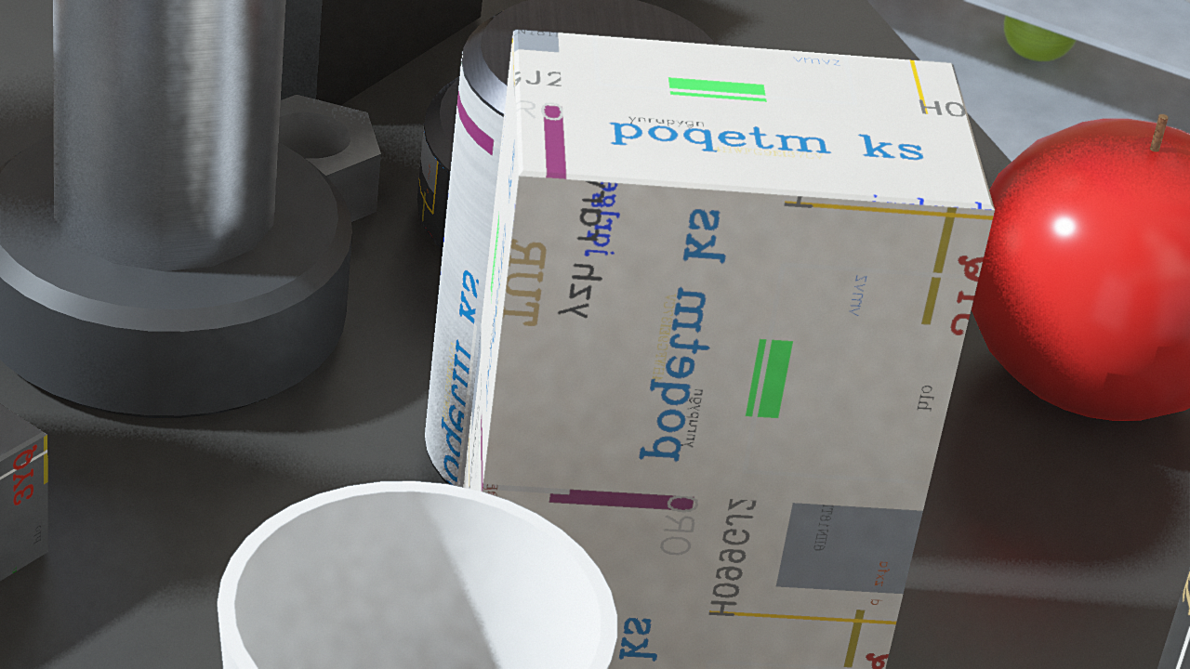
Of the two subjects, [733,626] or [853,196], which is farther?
[733,626]

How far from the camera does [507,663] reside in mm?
550

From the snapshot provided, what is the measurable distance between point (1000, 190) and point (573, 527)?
197 mm

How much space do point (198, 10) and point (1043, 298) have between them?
23.0cm

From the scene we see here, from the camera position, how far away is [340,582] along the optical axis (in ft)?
1.78

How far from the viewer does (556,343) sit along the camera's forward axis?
573 millimetres

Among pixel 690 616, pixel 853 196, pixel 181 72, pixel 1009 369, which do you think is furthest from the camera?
pixel 1009 369

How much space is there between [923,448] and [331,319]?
198 mm

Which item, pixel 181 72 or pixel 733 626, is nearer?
pixel 733 626

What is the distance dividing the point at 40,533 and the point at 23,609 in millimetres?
20

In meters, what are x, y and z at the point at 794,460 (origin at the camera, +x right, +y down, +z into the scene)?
(0.043, 0.027, 0.595)

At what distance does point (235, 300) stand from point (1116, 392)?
231mm

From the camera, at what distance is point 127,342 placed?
2.282 feet

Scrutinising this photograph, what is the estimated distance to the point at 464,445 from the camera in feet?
2.26

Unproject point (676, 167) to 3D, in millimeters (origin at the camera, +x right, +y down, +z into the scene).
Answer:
(16, -34, 556)

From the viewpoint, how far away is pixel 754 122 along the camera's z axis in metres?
0.57

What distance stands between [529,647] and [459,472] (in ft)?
0.51

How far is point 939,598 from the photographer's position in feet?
2.27

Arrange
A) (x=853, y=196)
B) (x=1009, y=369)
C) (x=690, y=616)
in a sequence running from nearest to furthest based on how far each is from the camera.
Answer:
1. (x=853, y=196)
2. (x=690, y=616)
3. (x=1009, y=369)

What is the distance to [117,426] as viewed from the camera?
71.1 centimetres

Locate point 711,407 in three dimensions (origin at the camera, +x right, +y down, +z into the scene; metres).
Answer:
(0.025, 0.015, 0.585)

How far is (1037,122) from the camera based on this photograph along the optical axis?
7.703 feet

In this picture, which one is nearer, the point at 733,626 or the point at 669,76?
the point at 669,76
